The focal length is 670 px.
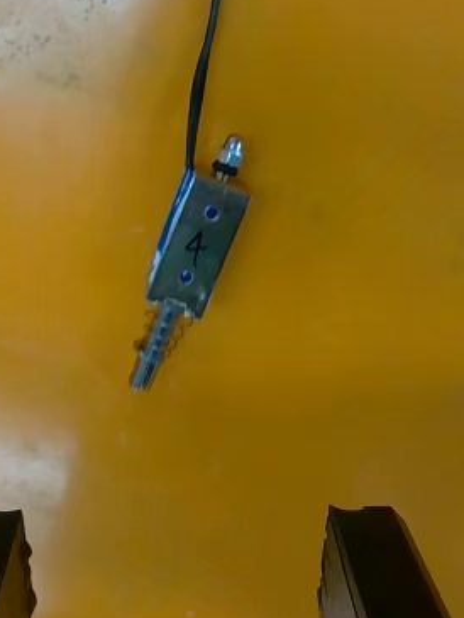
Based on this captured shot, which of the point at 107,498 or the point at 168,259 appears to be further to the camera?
the point at 107,498

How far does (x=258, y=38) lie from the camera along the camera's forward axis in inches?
5.53

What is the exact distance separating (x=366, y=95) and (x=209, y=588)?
136 millimetres

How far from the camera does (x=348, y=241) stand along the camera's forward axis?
15.9 cm

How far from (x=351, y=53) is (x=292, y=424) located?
91 mm

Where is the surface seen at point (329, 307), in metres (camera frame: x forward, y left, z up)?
(0.165, -0.023, 0.001)

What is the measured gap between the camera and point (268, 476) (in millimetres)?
180

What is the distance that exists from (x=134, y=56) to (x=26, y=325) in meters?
0.069

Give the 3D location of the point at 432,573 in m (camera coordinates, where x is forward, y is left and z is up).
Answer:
(0.195, -0.054, -0.070)

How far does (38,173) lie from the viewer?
14.8cm

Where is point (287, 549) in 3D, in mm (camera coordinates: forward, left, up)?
(189, -14, -63)

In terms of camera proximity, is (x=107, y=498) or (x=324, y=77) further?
(x=107, y=498)

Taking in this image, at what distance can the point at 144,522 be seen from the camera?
183 millimetres

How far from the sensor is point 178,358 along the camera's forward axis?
0.546ft

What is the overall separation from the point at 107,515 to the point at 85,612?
0.104 feet

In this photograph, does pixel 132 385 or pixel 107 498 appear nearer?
pixel 132 385

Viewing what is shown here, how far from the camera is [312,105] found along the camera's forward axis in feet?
0.482

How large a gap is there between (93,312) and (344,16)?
3.51 inches

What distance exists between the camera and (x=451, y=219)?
159 millimetres

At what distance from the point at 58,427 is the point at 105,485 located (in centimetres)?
2.0

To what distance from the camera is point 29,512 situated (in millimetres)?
179
